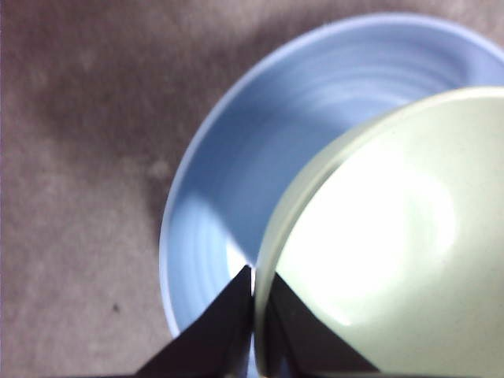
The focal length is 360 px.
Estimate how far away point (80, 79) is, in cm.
14.9
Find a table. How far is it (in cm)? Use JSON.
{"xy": [72, 157], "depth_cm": 15.3}
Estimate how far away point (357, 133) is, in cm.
10.2
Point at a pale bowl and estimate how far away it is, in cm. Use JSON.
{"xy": [387, 236], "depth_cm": 17.2}
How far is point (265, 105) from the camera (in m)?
0.156
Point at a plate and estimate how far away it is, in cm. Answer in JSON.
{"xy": [236, 181], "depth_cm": 16.2}
